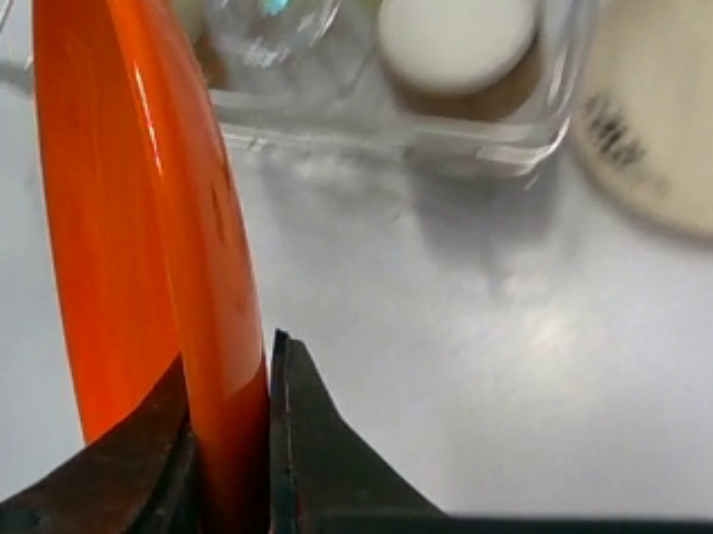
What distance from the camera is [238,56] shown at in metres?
0.381

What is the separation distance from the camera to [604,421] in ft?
1.329

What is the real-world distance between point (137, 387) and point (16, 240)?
33.1cm

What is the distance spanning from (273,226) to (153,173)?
14.40 inches

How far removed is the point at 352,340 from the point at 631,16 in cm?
21.7

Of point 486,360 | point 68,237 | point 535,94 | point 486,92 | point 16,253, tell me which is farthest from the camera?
point 16,253

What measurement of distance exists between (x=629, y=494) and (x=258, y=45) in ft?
0.830

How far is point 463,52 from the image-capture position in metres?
0.352

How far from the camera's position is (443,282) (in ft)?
1.447

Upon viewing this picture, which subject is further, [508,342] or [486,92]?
[508,342]

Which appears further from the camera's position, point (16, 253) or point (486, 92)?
point (16, 253)

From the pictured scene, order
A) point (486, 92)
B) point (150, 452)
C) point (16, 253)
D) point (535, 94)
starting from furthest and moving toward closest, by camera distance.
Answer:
point (16, 253) > point (535, 94) > point (486, 92) > point (150, 452)

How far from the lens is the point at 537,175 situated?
17.70 inches

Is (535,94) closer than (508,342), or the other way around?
(535,94)

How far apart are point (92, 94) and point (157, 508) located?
0.138 metres

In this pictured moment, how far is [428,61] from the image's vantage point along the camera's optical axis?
35.4 centimetres

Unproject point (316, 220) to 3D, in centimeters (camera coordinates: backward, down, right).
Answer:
(-46.6, -2.5, -2.2)

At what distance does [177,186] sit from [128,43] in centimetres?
2.4

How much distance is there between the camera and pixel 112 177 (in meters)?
0.204

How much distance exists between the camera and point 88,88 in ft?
0.635

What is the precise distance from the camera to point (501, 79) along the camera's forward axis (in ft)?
1.160

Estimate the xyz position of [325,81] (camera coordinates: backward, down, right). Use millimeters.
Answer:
(-389, -82, -14)

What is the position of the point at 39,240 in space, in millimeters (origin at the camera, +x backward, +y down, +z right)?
(-497, -16, -185)
